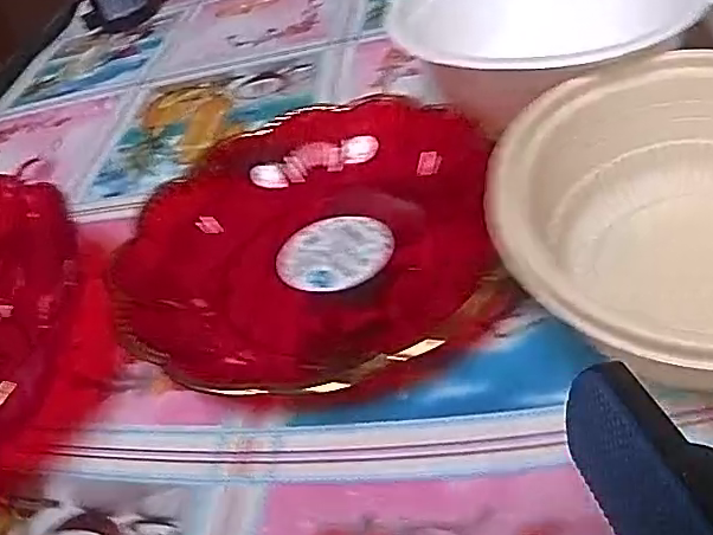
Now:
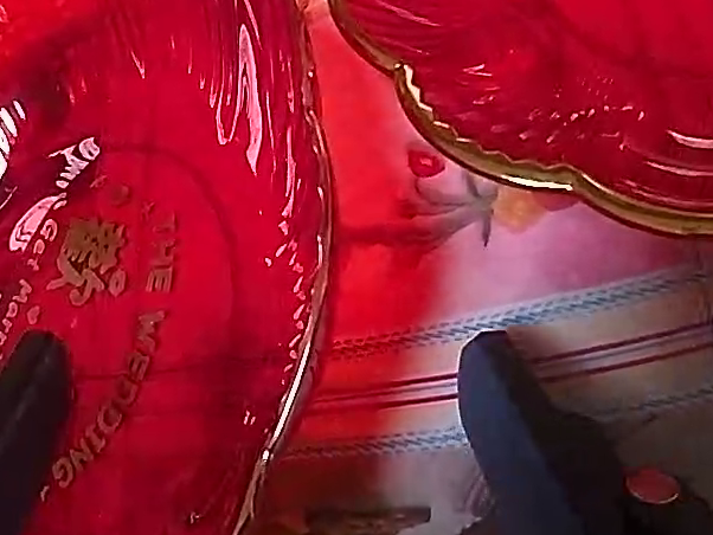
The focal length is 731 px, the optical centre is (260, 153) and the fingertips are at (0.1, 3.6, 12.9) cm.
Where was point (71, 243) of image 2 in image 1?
out of view
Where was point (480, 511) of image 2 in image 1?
[84, 508]
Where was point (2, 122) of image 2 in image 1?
out of view
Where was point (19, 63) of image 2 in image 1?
out of view
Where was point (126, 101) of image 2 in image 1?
[7, 290]
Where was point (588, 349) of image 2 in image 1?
[156, 450]
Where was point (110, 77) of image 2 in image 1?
[2, 270]
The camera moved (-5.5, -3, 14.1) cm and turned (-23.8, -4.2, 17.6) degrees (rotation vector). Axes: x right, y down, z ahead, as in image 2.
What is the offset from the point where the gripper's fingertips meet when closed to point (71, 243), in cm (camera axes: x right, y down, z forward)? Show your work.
Same point in image 1: out of view, so can't triangulate
Depth by eye ≈ 18.2 cm
Right of the camera = (x - centre x) × depth / focal length = (71 - 260) × 18.2 / 731 = -4.7 cm
Down from the camera = (y - centre y) × depth / focal length = (243 - 153) × 18.2 / 731 = 2.2 cm
Offset = (right, down, depth) - fingertips = (-4.7, 2.2, 18.2) - (0.1, 3.6, 12.9) = (-4.8, -1.4, 5.3) cm
Between the fingers? no
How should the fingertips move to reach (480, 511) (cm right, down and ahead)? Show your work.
Same point in image 1: (84, 508)
Lens distortion: too large to triangulate
Depth by eye ≈ 10.9 cm
Right of the camera ≈ 3.7 cm
Down from the camera ≈ 6.1 cm
Offset = (right, down, depth) - fingertips = (3.7, 6.1, 10.9) - (0.1, 3.6, 12.9) = (3.6, 2.5, -2.0) cm
Between the fingers? no
